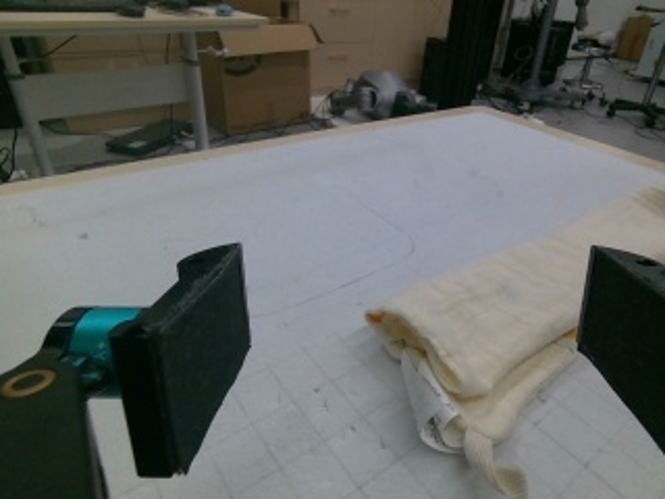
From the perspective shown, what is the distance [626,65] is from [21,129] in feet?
14.23

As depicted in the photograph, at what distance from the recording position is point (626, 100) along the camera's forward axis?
10.062 ft

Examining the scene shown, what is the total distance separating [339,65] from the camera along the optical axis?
291.1 centimetres

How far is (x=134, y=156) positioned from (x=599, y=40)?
3.56 m

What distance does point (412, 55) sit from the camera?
3193 millimetres

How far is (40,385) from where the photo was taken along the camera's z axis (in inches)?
2.52

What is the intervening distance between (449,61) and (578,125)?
6.364 feet

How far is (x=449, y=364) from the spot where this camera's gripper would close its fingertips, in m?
0.09

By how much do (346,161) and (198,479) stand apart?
12.79 inches

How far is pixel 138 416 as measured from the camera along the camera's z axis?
0.07 meters

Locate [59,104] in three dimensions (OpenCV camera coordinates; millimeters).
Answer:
(-945, -502, 1640)

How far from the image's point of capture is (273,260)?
11.48 inches

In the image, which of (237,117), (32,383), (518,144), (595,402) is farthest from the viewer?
(237,117)

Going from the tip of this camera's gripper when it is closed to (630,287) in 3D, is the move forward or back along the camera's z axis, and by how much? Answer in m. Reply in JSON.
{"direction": "back", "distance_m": 0.031}

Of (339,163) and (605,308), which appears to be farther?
(339,163)

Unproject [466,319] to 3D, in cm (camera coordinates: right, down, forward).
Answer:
(6.8, 3.5, 22.2)

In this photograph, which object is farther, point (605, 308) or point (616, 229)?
point (616, 229)

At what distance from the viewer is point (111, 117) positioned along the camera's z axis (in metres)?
2.34

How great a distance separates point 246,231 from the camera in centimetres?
32.2

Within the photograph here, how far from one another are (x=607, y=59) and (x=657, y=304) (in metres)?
4.49

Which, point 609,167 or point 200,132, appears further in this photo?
point 200,132

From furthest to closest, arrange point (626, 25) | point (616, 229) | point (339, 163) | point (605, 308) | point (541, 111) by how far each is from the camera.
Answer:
1. point (626, 25)
2. point (541, 111)
3. point (339, 163)
4. point (616, 229)
5. point (605, 308)

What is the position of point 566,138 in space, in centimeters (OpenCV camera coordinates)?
(29.1, -13.9, 53.8)

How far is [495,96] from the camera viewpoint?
11.019 ft

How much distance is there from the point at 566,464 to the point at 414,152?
1.151 feet

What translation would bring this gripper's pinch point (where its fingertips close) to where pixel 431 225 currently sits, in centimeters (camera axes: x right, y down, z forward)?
(5.6, -2.6, 22.5)

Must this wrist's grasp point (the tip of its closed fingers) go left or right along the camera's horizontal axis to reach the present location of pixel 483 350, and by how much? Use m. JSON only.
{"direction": "right", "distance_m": 0.052}
